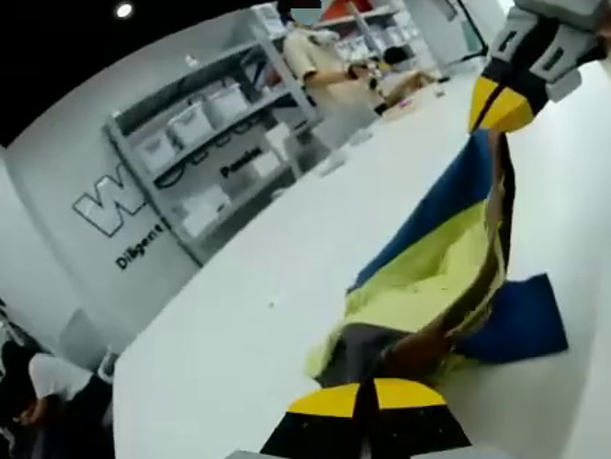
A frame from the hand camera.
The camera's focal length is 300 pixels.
- How far away does the dark blue template at x=530, y=321 sit from the point where this was shot, in centimeters?
- Somewhere near 19.9 centimeters.
- Say the depth of the white table at x=255, y=356. Answer in centimeters.
- Depth: 41.6 centimeters.
- Find the depth of point x=164, y=122. Answer in centimeters.
- Maybe 243.7 centimeters.
- 500 centimeters: is point x=256, y=174 farther than that from the camera? True or false?
- False
- what is distance of point x=417, y=164 to the camera
Answer in centimeters.
- 66.4 centimeters from the camera.
- Is point x=361, y=116 farther from the camera than point x=477, y=420? True or false?
- True
